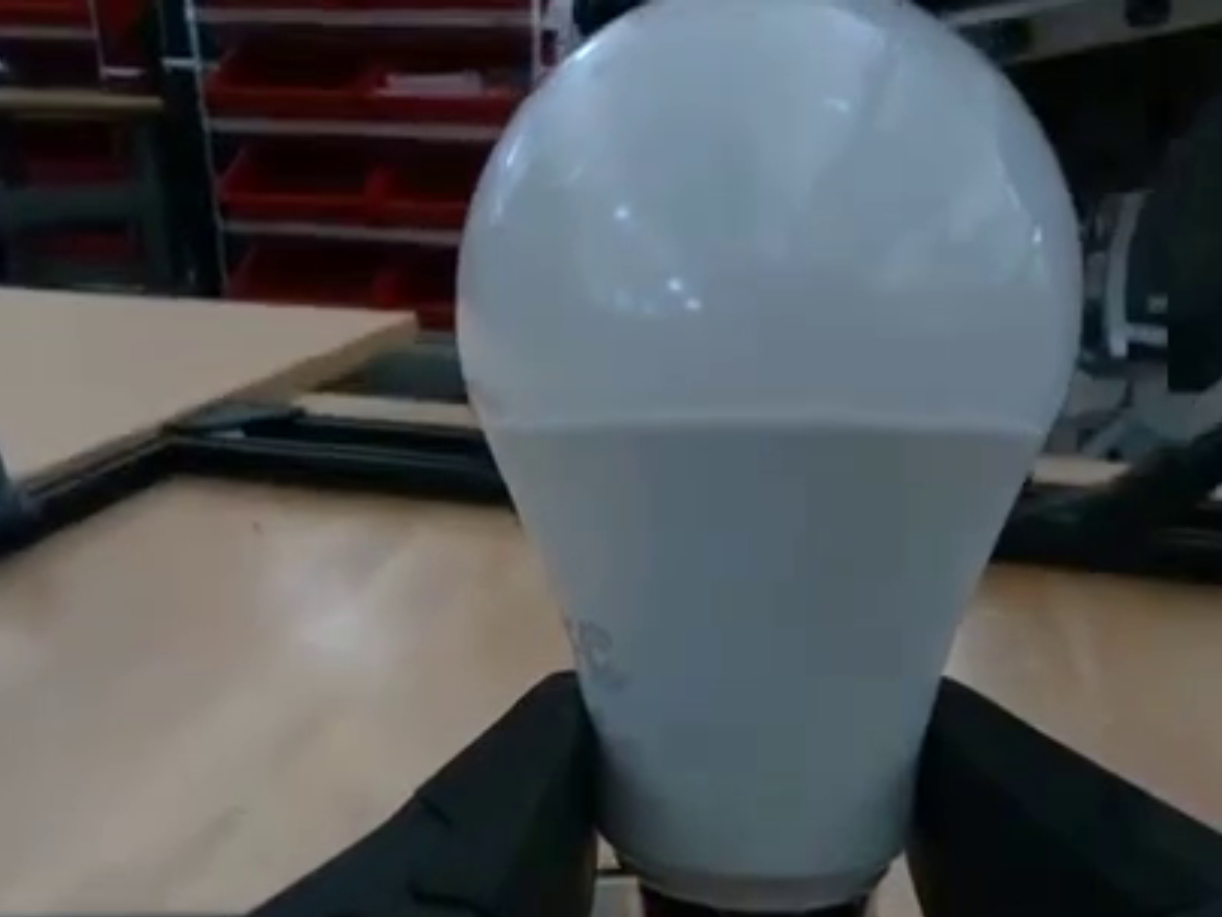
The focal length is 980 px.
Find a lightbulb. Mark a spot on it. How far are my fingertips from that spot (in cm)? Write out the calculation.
Where the fingertips would meet: pixel (759, 722), depth ≈ 11.0 cm
Lightbulb: pixel (770, 291), depth ≈ 7.1 cm
Forward = object depth - fingertip depth = 7.1 - 11.0 = -3.9 cm
Right of the fingertips ≈ -0.3 cm
Down from the fingertips ≈ -3.8 cm
Total distance = sqrt(forward^2 + right^2 + down^2) = sqrt((-3.9)^2 + (-0.3)^2 + (-3.8)^2) = 5.5 cm
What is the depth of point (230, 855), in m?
0.270
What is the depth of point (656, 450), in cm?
7.6
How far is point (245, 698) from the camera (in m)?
0.342
